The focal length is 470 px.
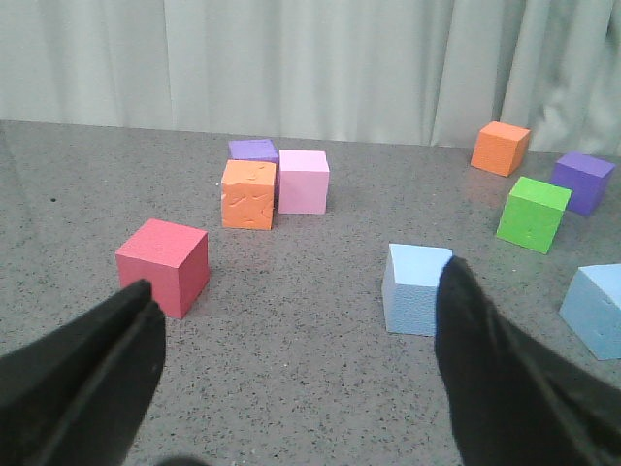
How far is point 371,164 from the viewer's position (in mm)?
748

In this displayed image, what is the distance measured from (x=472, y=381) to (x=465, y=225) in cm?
54.2

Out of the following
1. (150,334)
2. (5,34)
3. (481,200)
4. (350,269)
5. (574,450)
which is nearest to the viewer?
(574,450)

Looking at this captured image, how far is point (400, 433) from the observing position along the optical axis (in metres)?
0.354

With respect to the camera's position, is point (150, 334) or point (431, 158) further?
point (431, 158)

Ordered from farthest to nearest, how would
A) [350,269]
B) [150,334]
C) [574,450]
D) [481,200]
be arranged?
[481,200] > [350,269] > [150,334] > [574,450]

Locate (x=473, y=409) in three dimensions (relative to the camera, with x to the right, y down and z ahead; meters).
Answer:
(0.032, 0.039, 0.094)

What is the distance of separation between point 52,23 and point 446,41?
0.602m

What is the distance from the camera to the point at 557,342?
1.458 ft

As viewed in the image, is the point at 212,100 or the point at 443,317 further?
the point at 212,100

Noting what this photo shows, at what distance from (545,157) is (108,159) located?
0.705 meters

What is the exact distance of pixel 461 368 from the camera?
0.323 ft

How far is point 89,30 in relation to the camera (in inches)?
28.77

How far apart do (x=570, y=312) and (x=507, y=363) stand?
44.2 centimetres

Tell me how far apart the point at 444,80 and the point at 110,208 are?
1.742ft

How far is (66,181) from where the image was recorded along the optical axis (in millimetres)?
645

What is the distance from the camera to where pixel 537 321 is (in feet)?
1.529

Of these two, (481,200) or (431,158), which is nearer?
(481,200)

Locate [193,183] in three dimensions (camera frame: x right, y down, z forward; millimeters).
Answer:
(-163, -38, 659)

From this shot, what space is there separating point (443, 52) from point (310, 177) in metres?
0.340

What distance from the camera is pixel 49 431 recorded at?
69 millimetres

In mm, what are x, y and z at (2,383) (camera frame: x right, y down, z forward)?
(-42, 24, 66)

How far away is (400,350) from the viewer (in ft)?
1.385
